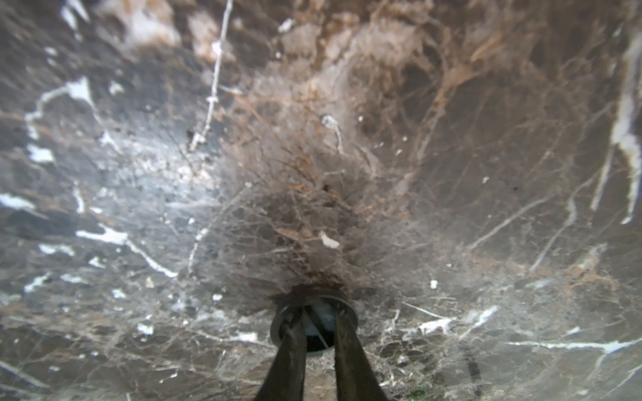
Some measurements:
(1) If I'm looking through this camera, how far away is the round plug at 313,293 (centimetres)?
Solution: 9.3 centimeters.
(2) Which is the more distant of point 533,79 and point 284,294?
Solution: Point 284,294.
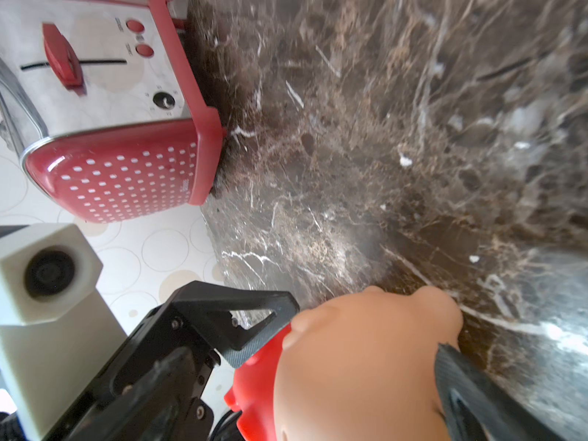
(3) If I'm looking through this camera, how far away is point 584,39 (centimetres)?
Solution: 6.7 centimeters.
(4) Which is the more distant of point 551,238 and point 332,255?
Solution: Point 332,255.
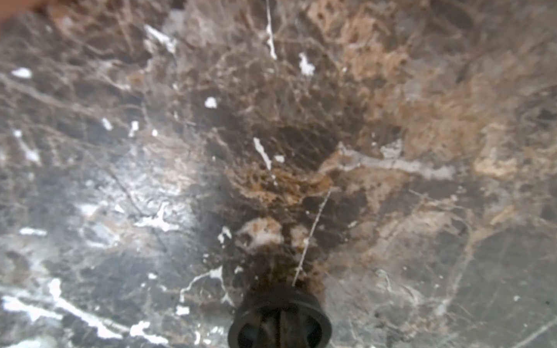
(5) If I'm looking through this camera, how far away is the black plug at 244,333 (centimetres)?
Solution: 9.8 centimeters.
(6) Which is the more distant of point 213,114 and point 290,282?
Solution: Point 290,282.
